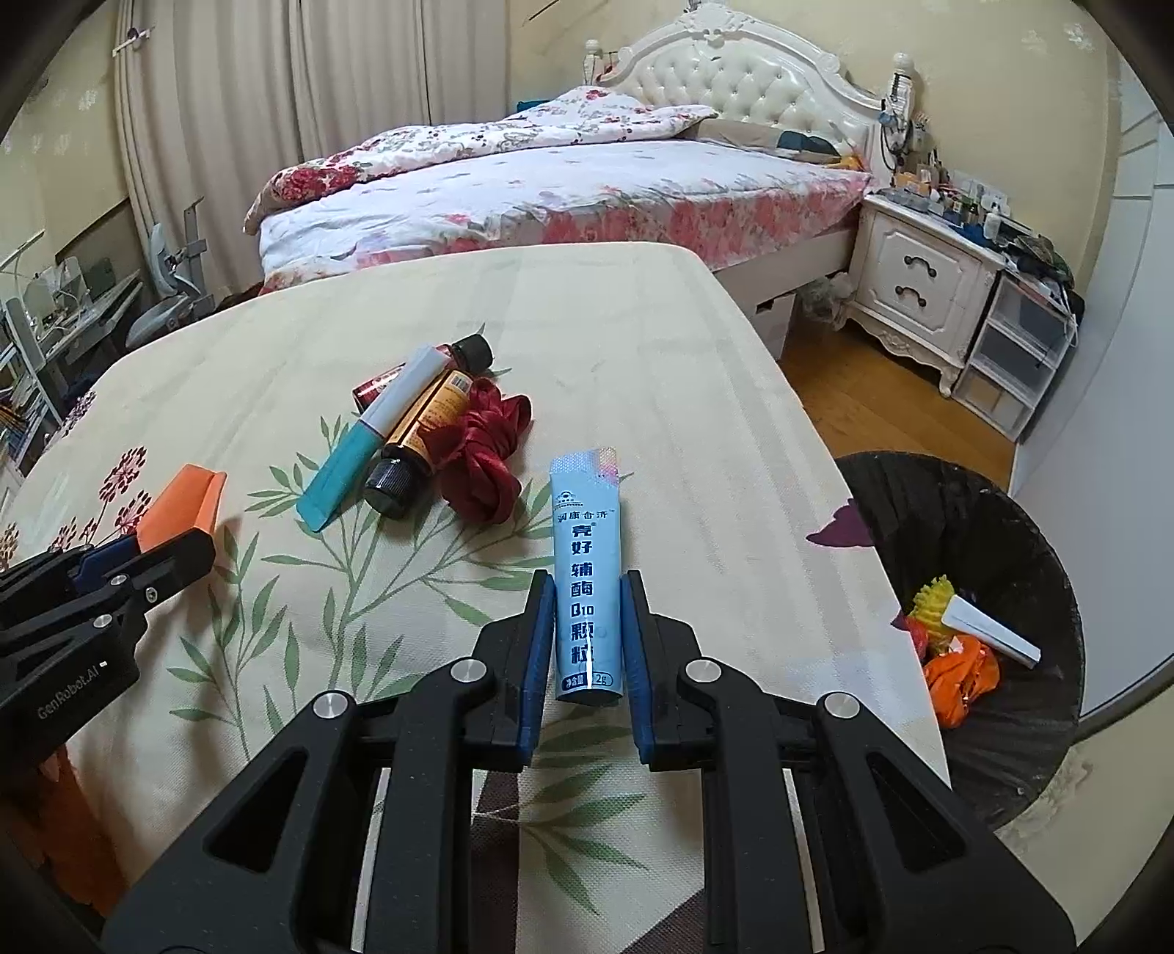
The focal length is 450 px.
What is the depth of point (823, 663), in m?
0.118
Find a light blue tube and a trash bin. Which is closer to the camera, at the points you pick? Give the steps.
Light blue tube: pixel (585, 481), depth ≈ 14.5 cm
Trash bin: pixel (935, 518), depth ≈ 26.8 cm
Compare the depths: 14.5 < 26.8
Answer: light blue tube
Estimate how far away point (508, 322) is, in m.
0.263
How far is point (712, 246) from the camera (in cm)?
80.3
